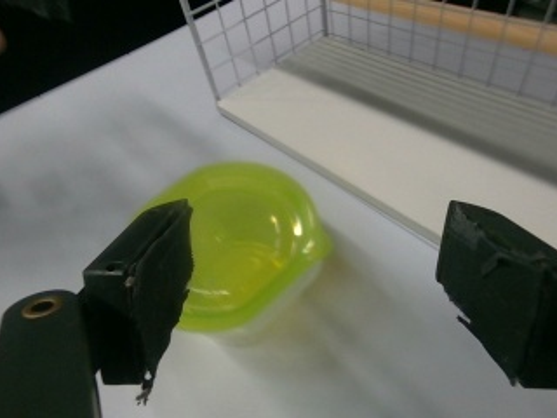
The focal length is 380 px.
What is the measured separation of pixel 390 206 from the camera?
250 mm

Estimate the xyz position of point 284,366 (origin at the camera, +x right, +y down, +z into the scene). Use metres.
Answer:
(0.003, 0.086, 0.207)

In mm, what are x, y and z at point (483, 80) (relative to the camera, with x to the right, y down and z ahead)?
(170, -107, 313)

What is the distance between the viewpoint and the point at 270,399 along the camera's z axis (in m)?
0.20

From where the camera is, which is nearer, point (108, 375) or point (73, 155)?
point (108, 375)

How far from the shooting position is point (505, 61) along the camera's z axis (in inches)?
13.56

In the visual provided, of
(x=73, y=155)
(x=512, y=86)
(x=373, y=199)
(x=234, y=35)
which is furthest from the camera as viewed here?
(x=234, y=35)

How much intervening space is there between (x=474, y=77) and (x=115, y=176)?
0.32 m

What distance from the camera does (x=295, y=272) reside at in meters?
0.17

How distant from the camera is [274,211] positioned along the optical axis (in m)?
0.21

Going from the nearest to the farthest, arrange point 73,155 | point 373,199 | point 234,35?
point 373,199 → point 73,155 → point 234,35

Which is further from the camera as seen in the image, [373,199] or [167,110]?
[167,110]

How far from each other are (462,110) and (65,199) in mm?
343

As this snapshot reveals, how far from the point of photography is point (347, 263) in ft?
0.79

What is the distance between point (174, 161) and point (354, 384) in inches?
9.39

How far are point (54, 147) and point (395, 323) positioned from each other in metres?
0.37

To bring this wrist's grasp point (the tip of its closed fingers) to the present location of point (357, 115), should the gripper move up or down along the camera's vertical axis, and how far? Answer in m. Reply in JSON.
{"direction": "up", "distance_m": 0.084}

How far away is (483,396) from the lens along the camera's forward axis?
181mm

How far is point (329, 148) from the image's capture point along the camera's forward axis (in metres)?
0.30

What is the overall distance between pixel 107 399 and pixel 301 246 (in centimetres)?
14.3

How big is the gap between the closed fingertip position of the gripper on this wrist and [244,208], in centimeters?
12.1

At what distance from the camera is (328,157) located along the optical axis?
0.954ft

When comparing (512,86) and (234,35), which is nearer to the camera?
(512,86)

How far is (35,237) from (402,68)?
35.2cm

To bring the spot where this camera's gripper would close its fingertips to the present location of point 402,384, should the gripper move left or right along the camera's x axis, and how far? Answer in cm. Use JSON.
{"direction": "right", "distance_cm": 5.4}

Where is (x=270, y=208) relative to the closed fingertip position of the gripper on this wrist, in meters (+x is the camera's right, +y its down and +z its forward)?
(-0.013, -0.007, 0.102)

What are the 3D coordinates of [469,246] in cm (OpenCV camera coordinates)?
(4.4, 0.9, 8.8)
